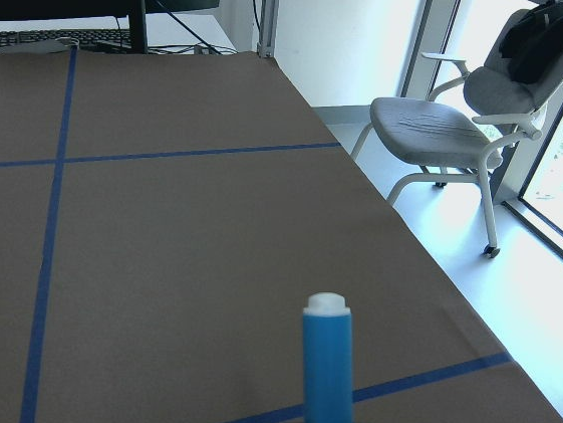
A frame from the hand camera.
> So how far away from us is the blue pen at (326,367) in this picture?
a: 8 cm b: 4 cm c: 15 cm
c
> Which of these is closer to the viewer: the surface at (97,119) or the surface at (507,27)?
a: the surface at (97,119) b: the surface at (507,27)
a
> Please compute the straight-line distance between the surface at (59,415) and the blue pen at (326,367).
a: 28 cm b: 48 cm
a
> What's the range from the camera to the surface at (334,13)?
a: 236 cm b: 471 cm c: 944 cm
a
> Which object has the greater depth, the surface at (227,76) or the surface at (59,415)?
a: the surface at (59,415) b: the surface at (227,76)
b
